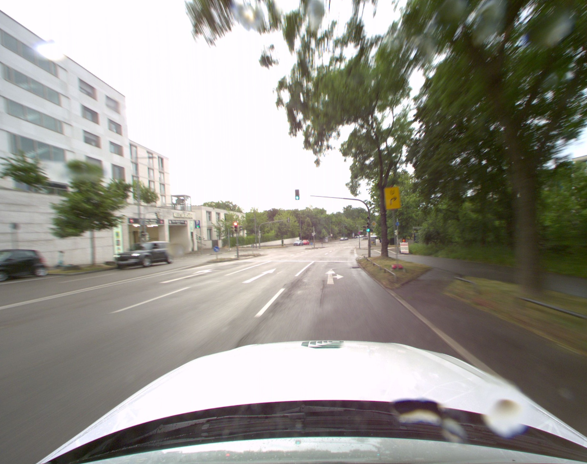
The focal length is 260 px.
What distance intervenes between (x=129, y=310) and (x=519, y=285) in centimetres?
864

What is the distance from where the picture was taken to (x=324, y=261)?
19138mm

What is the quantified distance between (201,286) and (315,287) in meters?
3.88

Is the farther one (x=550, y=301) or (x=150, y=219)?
(x=150, y=219)

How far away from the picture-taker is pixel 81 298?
806 cm

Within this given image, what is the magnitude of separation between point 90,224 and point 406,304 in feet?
68.9

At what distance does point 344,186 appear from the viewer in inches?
846

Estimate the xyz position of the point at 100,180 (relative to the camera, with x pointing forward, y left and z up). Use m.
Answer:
(20.51, 13.77, 3.62)

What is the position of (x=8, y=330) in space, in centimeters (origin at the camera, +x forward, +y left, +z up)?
(518, 510, -176)

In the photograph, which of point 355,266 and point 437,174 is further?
point 355,266

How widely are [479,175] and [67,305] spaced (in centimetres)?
1402

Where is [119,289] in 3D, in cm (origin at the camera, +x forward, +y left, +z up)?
(929, 575, -192)

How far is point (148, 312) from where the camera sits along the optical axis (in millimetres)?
6023

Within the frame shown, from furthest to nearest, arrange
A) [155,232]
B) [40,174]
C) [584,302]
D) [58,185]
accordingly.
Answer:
[155,232] > [58,185] > [40,174] > [584,302]

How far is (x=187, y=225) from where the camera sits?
46991 mm

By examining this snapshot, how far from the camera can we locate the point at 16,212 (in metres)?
21.4

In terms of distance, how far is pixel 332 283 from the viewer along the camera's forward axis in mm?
9337

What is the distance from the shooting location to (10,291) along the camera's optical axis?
10.8m

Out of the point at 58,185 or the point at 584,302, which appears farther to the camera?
the point at 58,185

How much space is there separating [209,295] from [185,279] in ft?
13.2

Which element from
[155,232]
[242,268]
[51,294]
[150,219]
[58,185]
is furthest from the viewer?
[155,232]

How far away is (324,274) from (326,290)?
376 cm

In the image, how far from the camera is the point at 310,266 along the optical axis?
15.8 metres
